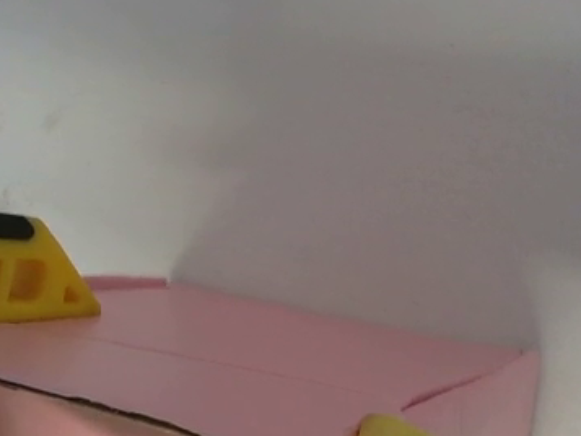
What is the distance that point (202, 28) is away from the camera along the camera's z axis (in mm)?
280

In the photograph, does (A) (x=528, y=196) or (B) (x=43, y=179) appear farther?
(B) (x=43, y=179)

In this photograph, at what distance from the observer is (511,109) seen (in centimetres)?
20.0

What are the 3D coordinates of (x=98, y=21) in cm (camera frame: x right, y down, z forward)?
(-9.5, -9.7, 32.0)

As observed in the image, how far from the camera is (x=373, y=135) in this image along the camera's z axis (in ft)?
0.741

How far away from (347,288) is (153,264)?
0.306 feet

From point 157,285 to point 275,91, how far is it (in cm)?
9.1

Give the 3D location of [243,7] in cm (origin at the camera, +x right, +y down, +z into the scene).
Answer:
(-2.0, -8.9, 26.9)

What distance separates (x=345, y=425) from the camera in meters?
0.088

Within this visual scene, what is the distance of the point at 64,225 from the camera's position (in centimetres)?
31.0

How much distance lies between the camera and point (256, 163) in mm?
253

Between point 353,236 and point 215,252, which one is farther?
point 215,252

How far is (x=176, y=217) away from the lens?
272 mm

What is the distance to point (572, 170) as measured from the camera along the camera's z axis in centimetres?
18.7

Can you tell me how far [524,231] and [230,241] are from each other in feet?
0.376

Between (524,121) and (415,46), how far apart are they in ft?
0.162

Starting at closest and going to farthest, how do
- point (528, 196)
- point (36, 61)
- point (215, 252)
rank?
1. point (528, 196)
2. point (215, 252)
3. point (36, 61)
